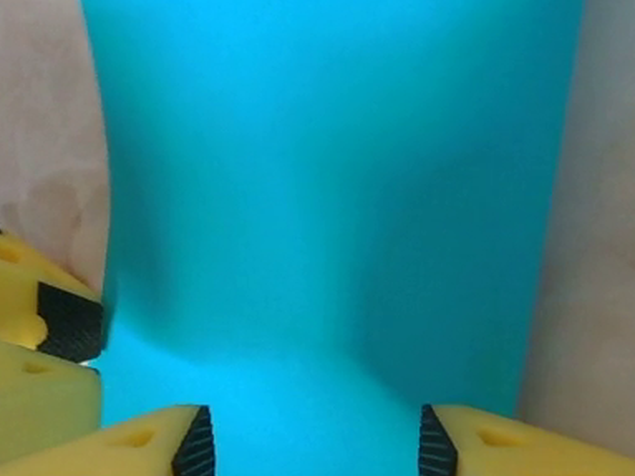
1. need to line up on the teal paper sheet at (x=334, y=53), how much each way
No need to be exact.
Right 0 centimetres and up 5 centimetres.
2. Could you estimate how far the teal paper sheet at (x=334, y=53) is from the camera? No need to be exact.
Roughly 11 centimetres.
